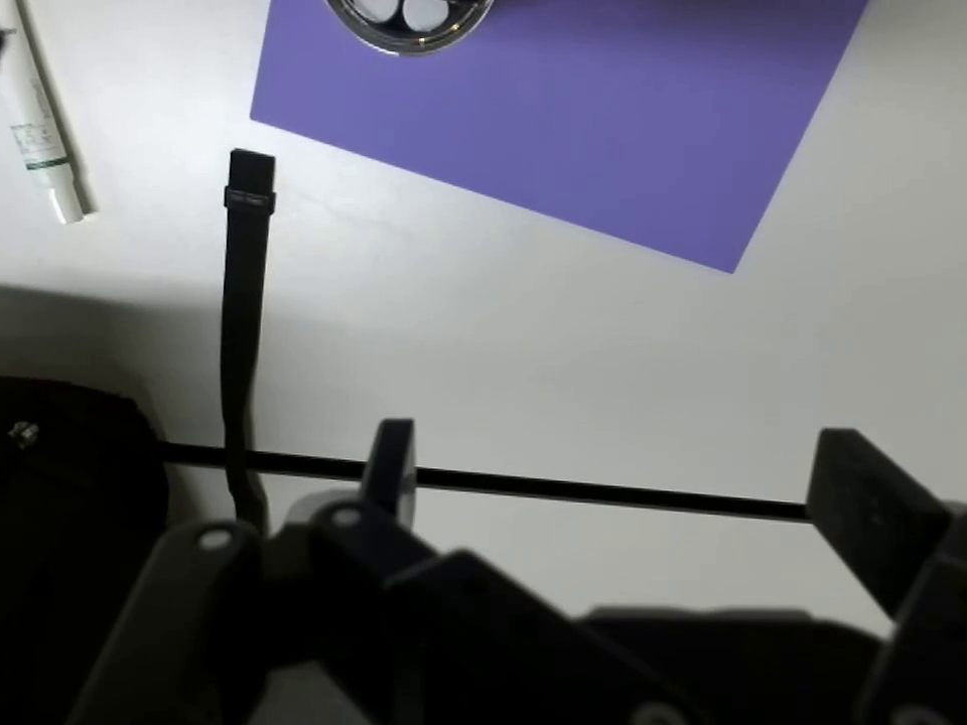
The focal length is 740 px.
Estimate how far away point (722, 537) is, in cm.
60.5
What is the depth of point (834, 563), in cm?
62.4
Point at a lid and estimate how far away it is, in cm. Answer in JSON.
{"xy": [415, 32], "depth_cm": 34.5}
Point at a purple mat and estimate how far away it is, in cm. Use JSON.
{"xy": [575, 130], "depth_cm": 45.7}
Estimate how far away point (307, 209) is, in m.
0.473
